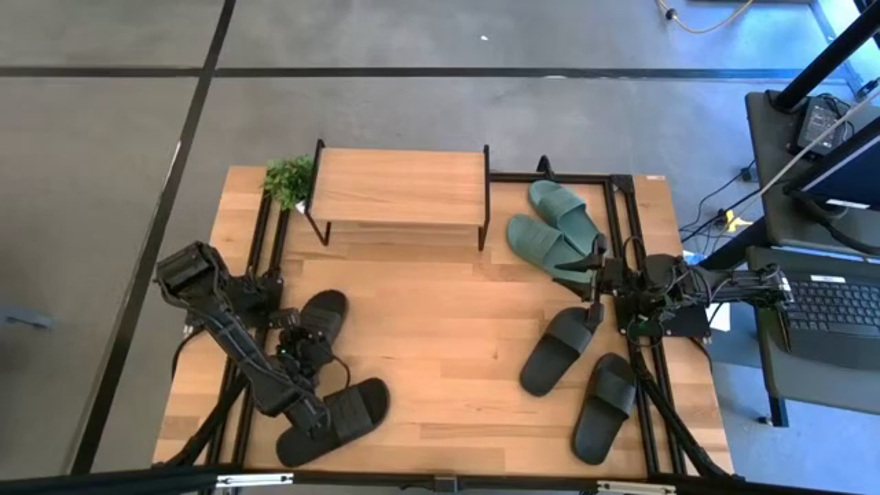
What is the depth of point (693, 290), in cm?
83.3
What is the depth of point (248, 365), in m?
0.688
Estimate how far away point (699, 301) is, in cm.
92.7
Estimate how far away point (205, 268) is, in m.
0.673
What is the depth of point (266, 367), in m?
0.701
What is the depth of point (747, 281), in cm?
85.9
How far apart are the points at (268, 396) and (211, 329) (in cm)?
14.7
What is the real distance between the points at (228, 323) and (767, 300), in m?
1.024
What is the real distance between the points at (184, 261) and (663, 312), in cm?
89.3
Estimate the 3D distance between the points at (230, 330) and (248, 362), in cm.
6.1
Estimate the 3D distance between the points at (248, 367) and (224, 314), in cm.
9.9
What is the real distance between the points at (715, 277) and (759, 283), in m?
0.088
